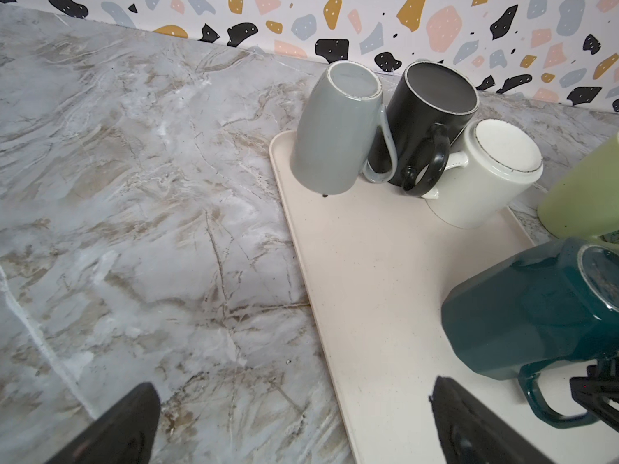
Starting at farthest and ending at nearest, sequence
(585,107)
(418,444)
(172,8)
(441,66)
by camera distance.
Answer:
(585,107)
(172,8)
(441,66)
(418,444)

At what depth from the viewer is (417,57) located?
485mm

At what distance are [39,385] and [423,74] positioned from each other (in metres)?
0.397

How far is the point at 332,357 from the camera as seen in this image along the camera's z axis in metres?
0.224

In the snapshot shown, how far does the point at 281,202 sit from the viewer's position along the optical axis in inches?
11.31

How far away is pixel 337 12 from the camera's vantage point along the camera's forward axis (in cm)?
42.6

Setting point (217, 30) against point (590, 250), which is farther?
point (217, 30)

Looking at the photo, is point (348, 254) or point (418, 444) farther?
point (348, 254)

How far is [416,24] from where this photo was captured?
446mm

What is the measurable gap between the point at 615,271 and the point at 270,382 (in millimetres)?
235

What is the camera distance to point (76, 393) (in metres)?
0.181

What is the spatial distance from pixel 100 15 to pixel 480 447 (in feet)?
1.953

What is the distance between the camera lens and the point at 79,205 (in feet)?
0.811

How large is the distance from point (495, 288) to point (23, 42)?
575mm

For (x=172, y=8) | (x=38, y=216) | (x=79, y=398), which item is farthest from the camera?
(x=172, y=8)

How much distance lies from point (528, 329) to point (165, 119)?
388 millimetres

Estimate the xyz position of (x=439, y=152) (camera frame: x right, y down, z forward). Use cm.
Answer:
(11.8, -6.7, 25.9)

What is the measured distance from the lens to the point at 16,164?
254 mm

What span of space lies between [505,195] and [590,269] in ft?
0.387

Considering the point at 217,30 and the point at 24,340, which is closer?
the point at 24,340

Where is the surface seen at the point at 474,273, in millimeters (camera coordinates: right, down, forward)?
(172, 41, 296)

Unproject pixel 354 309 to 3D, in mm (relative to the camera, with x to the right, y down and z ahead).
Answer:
(39, 66, 249)

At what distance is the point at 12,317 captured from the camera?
194mm
